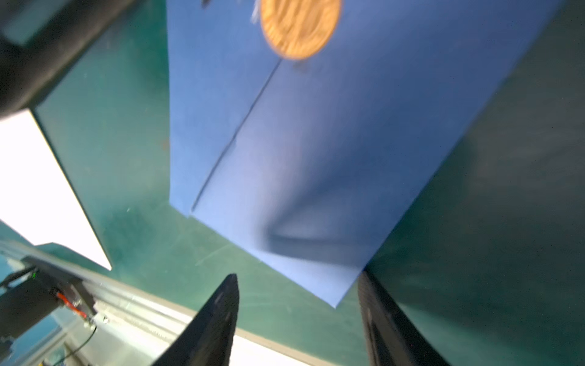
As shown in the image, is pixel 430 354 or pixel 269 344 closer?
pixel 430 354

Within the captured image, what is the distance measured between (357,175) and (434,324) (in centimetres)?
7.4

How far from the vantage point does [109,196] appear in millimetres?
161

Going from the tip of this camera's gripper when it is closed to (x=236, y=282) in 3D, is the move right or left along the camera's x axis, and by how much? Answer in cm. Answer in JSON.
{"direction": "left", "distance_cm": 2.8}

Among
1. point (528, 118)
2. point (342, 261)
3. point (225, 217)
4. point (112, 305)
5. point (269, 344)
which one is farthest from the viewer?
point (112, 305)

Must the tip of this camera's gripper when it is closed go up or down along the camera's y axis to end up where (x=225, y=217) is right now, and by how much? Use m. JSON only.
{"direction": "up", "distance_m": 0.027}

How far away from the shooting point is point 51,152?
17.0cm

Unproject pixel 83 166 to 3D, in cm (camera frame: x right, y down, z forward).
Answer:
(-16.3, -0.3, 15.9)

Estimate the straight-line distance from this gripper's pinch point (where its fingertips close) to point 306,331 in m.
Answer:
0.058

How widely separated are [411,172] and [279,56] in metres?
0.057

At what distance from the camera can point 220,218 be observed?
0.118m

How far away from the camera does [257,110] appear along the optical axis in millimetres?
81

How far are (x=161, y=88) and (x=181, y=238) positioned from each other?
9.6cm

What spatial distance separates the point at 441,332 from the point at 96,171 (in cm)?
23.3

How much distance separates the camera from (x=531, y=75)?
0.166ft

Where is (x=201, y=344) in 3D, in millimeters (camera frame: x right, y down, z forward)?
(-30, 54, 68)

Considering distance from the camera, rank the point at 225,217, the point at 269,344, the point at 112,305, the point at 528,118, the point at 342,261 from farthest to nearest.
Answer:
the point at 112,305 > the point at 269,344 > the point at 225,217 > the point at 342,261 > the point at 528,118

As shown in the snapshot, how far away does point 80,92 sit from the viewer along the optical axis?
0.408ft

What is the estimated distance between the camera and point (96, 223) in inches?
7.64

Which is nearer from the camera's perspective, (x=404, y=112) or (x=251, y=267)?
(x=404, y=112)

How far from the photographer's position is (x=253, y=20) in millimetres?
69

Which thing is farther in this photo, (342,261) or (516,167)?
(342,261)

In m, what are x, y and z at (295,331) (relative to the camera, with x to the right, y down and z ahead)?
(0.002, 0.099, 0.136)

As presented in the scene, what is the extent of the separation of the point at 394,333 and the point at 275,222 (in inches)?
2.36

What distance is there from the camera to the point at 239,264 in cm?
13.0

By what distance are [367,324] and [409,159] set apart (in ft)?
0.236

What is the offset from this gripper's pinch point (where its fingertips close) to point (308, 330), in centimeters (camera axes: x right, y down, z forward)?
(0.9, 4.3, 3.4)
